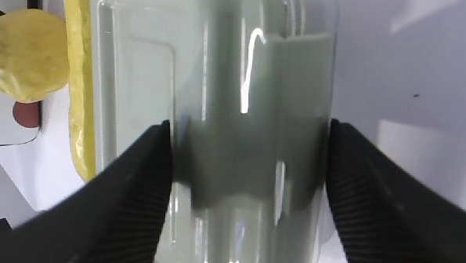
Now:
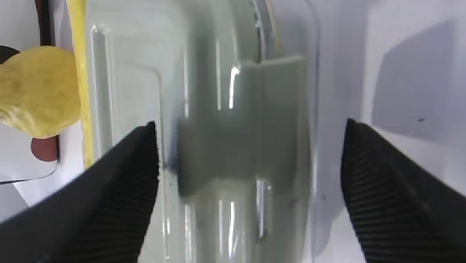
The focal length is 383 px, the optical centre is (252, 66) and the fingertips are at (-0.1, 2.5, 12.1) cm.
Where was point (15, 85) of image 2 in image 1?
[1, 46]
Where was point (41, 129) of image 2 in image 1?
[25, 93]
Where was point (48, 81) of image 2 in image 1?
[35, 44]
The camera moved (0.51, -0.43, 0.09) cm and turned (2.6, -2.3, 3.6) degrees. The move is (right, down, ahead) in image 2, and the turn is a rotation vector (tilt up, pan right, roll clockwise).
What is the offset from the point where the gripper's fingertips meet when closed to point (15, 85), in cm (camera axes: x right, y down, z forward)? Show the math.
Match in image 1: (1, 46)
Lens distortion: small
Without the rotation = (1, 46) rotated by (-2.6, 2.3, -3.6) degrees = (22, 79)
Shift in x = 22 - 15 = 7 px, too small to triangulate
Depth by eye ~ 28.8 cm
Right of the camera ~ -17.6 cm
Down from the camera ~ 1.4 cm
Offset = (right, down, depth) - fingertips = (-17.6, 1.4, 28.8) - (-0.1, 2.5, 12.1) = (-17.5, -1.1, 16.7) cm
Between the fingers? no
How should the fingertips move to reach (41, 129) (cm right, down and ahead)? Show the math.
Match in image 1: (25, 93)
Lens distortion: small
Without the rotation = (25, 93) rotated by (-2.6, 2.3, -3.6) degrees = (47, 123)
Shift in x = 47 - 41 = 6 px, too small to triangulate
Depth by eye ~ 30.6 cm
Right of the camera ~ -16.7 cm
Down from the camera ~ 4.9 cm
Offset = (right, down, depth) - fingertips = (-16.7, 4.9, 30.6) - (-0.1, 2.5, 12.1) = (-16.6, 2.4, 18.5) cm
Between the fingers? no
